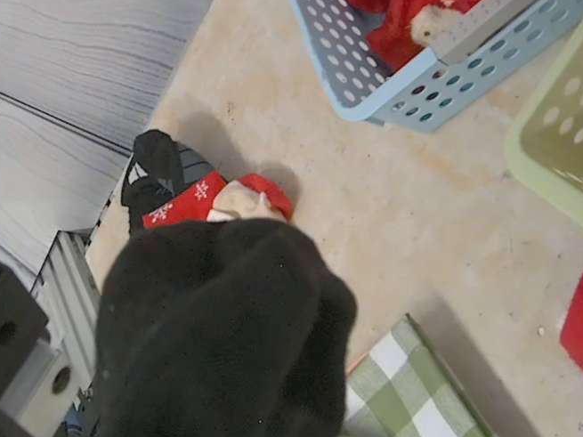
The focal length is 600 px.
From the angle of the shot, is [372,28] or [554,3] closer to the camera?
[554,3]

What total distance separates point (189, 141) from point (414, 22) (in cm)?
27.1

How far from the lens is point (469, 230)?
40.0cm

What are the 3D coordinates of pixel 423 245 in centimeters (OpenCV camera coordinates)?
(7.9, 1.3, 41.9)

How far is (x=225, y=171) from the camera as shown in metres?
0.55

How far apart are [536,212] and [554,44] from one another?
90 millimetres

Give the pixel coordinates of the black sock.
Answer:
[204,354]

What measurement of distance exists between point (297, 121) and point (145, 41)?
0.834 feet

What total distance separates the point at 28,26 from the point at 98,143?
0.561ft

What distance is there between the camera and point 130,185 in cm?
59.4

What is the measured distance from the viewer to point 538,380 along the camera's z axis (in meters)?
0.37

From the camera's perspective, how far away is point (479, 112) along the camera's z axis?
1.325 ft

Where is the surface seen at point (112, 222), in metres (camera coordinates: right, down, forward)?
(-0.209, 0.006, 0.672)

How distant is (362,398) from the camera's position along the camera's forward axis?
42.4cm

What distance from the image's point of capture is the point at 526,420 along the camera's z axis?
1.215ft

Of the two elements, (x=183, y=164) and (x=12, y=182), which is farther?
(x=12, y=182)

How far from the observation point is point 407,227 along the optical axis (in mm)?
429

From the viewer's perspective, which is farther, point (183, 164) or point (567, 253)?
point (183, 164)
